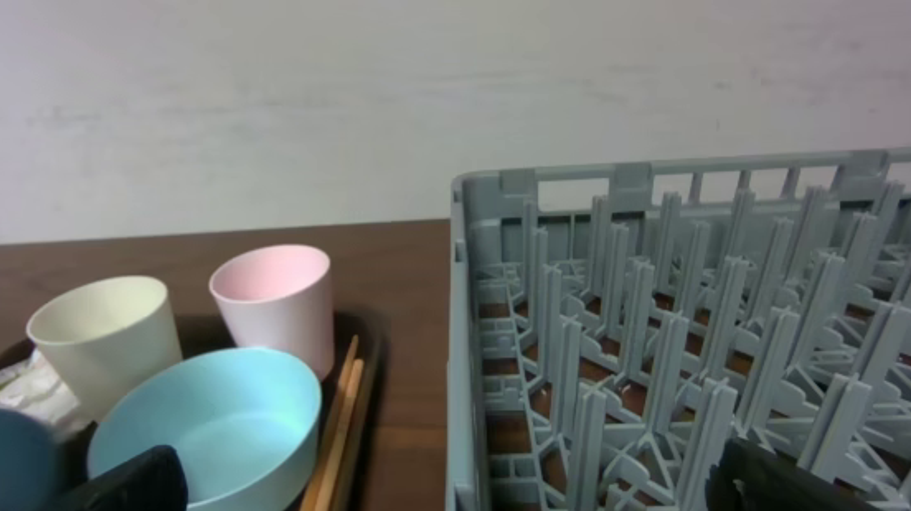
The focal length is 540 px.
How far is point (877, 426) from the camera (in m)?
0.287
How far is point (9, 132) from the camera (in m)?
0.592
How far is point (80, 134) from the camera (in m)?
0.591
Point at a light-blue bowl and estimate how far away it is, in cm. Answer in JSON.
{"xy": [225, 406], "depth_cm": 33.5}
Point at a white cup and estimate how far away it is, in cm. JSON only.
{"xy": [111, 348], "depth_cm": 29.9}
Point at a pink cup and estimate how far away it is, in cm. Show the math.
Location: (263, 307)
Endpoints: (221, 313), (332, 313)
Span in pixels = 332 - 221 = 111 px
Real span ≈ 6.9 cm
Distance = focal length · real span / span in pixels = 540 · 6.9 / 111 = 33.6 cm
